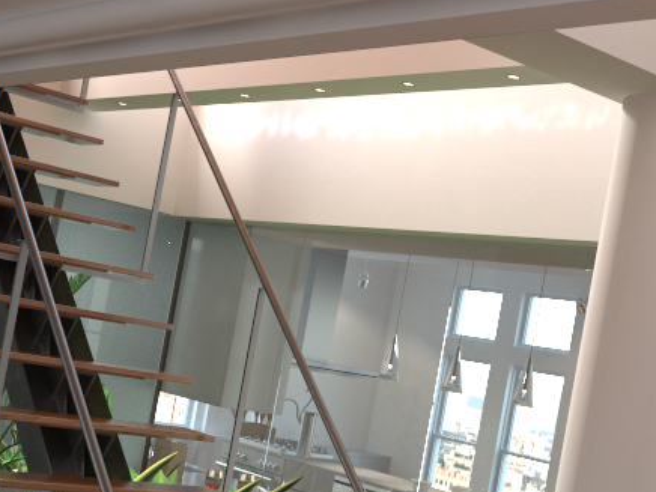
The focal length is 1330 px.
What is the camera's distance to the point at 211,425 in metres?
7.16

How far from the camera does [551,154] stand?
5242 mm

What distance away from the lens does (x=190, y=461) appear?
7269mm

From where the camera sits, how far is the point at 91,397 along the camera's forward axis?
4427 mm

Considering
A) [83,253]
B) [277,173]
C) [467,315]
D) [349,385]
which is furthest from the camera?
[83,253]

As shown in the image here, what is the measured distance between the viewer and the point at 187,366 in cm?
747

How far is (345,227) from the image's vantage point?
251 inches

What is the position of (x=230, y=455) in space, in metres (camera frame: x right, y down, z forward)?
(-0.31, 0.67, 4.28)

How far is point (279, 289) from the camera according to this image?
6.89m

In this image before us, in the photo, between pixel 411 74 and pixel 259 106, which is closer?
pixel 411 74

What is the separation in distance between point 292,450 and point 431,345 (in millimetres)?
1085

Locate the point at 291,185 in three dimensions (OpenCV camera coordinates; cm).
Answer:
(-18, -29, 670)

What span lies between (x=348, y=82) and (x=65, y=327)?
143 cm

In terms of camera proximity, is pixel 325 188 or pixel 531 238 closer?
pixel 531 238

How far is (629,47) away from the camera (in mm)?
3492

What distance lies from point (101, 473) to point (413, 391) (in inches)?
109

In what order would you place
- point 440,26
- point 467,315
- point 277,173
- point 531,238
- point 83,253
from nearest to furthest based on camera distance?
point 440,26
point 531,238
point 467,315
point 277,173
point 83,253

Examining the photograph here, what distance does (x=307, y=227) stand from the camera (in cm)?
676

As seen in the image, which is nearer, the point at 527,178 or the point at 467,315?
the point at 527,178

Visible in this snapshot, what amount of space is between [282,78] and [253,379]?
6.50 feet

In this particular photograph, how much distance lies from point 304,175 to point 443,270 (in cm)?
107

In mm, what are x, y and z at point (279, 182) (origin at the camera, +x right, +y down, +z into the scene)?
(-238, -312, 6798)

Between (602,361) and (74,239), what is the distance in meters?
4.24
